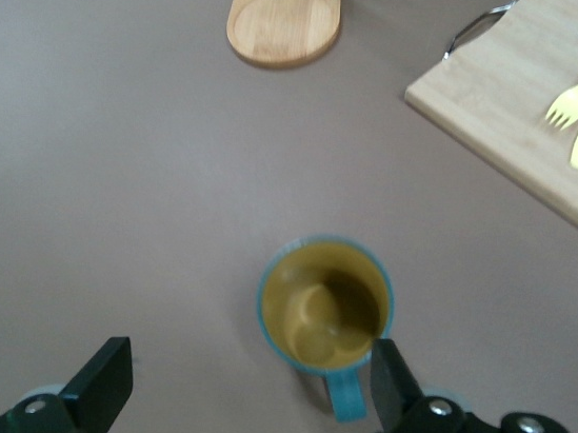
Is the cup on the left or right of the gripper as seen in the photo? right
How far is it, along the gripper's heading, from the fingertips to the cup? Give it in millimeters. 176 millimeters
